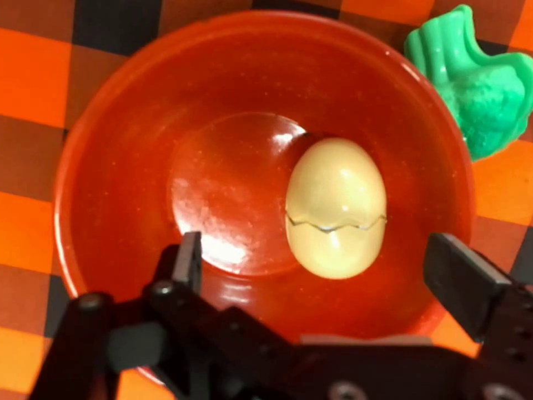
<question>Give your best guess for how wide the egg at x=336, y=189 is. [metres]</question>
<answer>around 0.043 metres</answer>
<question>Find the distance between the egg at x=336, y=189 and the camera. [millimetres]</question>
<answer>around 170 millimetres</answer>
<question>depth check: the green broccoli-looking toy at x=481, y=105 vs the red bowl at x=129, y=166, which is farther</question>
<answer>the red bowl</answer>
